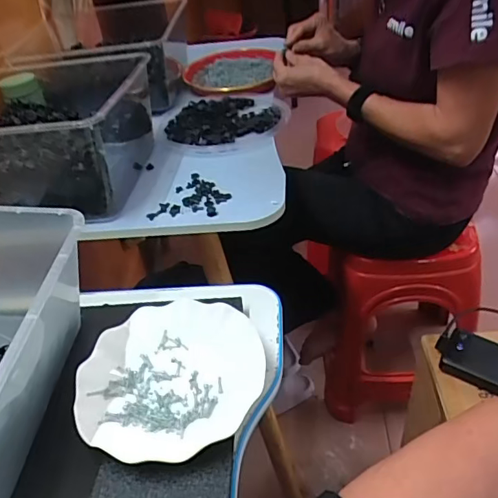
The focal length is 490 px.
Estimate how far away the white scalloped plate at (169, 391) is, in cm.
49.5
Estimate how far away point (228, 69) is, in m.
1.056
